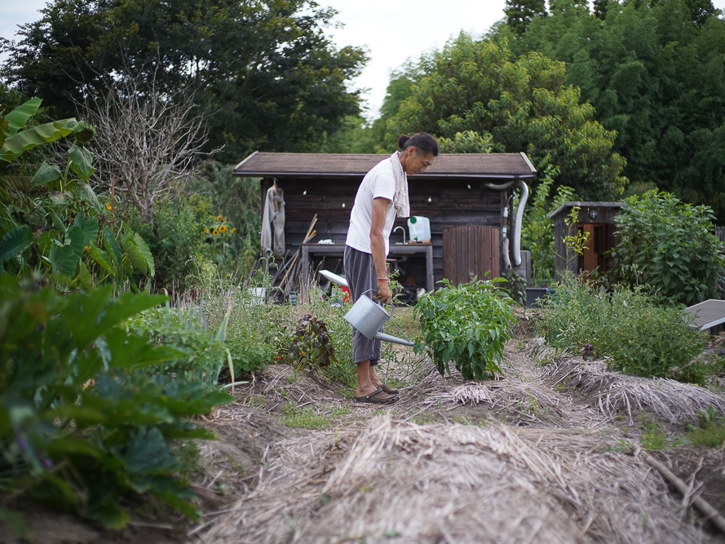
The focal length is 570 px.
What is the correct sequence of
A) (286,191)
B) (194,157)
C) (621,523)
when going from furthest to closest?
(194,157)
(286,191)
(621,523)

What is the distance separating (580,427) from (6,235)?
12.6ft

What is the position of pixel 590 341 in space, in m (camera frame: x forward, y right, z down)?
(4.71, 1.88, 0.57)

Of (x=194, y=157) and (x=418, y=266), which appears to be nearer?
(x=418, y=266)

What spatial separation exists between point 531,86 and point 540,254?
9.24 meters

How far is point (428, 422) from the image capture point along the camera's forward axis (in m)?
3.09

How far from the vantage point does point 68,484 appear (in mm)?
1668

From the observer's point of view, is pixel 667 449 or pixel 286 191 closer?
pixel 667 449

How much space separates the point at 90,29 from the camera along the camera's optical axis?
1518cm

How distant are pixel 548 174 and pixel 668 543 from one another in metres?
15.1

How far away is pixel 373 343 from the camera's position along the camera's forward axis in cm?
387

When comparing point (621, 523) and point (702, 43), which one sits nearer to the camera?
point (621, 523)

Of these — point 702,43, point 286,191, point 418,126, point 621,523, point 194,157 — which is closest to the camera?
point 621,523

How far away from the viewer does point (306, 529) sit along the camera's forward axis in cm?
193

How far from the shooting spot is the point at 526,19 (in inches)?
1107

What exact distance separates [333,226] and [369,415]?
7446 millimetres

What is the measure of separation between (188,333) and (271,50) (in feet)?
55.5

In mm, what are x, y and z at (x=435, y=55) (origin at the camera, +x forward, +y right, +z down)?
(20644, 2623, -7828)

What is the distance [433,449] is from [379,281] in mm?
1568

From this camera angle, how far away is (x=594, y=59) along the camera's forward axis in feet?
71.5

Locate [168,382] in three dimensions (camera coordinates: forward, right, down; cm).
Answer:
(219, -74, 42)

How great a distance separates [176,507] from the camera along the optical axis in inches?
73.2

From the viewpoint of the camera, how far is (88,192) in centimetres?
513
